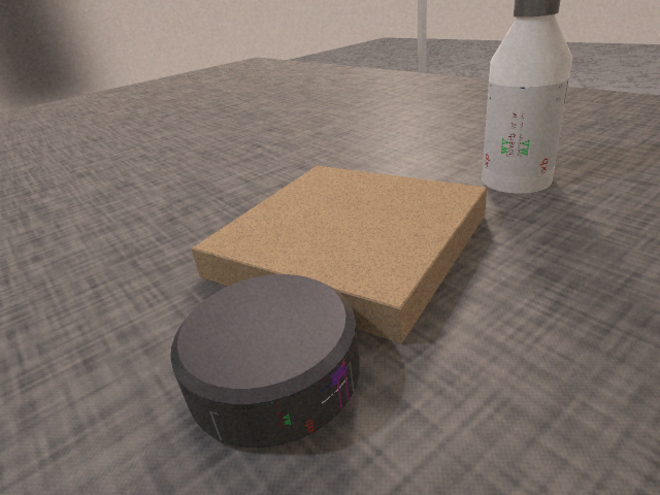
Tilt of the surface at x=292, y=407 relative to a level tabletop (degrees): 90
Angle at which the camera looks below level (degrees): 31
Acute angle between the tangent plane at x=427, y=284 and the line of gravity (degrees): 0
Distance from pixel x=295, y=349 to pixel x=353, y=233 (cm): 11.6
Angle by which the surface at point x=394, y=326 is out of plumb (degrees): 0
